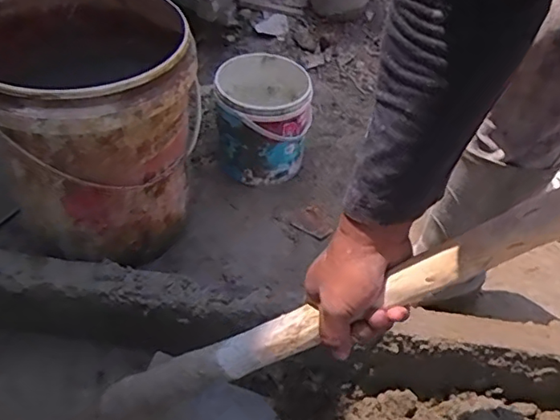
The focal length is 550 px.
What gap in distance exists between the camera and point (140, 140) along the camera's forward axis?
756 mm

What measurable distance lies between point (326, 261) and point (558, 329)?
425 millimetres

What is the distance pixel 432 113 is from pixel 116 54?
0.66m

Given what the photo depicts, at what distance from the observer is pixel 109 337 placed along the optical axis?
0.82m

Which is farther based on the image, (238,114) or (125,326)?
(238,114)

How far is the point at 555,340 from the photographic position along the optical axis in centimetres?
70.0

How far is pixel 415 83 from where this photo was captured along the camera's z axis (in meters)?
0.37

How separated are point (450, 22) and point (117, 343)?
0.67 m

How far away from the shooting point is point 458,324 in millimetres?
714

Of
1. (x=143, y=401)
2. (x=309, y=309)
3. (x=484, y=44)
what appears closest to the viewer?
(x=484, y=44)

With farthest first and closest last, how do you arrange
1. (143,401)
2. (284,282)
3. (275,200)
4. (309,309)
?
(275,200) > (284,282) > (143,401) > (309,309)

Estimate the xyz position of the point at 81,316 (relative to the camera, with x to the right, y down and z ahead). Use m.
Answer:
(-0.275, 0.148, 0.794)

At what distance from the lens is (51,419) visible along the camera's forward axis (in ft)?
2.57

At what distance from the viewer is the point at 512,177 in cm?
65.1

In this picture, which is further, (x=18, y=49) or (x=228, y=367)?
(x=18, y=49)

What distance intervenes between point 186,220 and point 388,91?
2.114ft

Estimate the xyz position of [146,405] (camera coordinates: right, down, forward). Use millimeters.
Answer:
(-138, 204, 591)

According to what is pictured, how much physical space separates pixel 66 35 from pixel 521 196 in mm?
709

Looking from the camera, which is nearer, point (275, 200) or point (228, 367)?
point (228, 367)

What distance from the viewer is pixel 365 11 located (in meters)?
1.52

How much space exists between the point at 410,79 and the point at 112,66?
65.1cm

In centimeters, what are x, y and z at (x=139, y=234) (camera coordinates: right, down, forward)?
(-21.6, 3.8, 87.3)

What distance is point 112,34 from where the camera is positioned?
892mm
